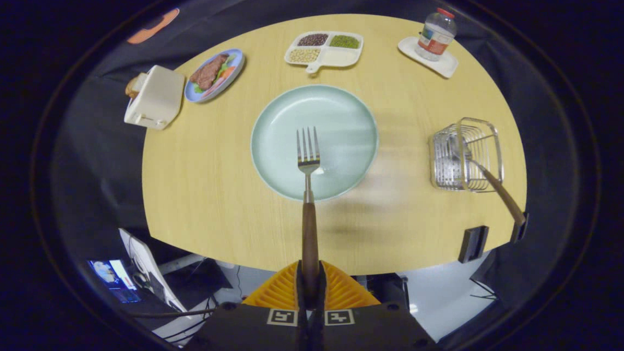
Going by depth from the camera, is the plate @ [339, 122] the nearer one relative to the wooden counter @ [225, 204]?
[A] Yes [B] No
A

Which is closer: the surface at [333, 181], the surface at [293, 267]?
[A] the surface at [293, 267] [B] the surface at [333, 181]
A

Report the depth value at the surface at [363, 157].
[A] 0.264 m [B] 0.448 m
A

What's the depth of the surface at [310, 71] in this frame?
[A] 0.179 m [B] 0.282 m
B

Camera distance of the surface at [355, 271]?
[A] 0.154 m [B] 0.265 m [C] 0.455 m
B

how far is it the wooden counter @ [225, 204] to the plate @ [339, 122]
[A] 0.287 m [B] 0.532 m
A

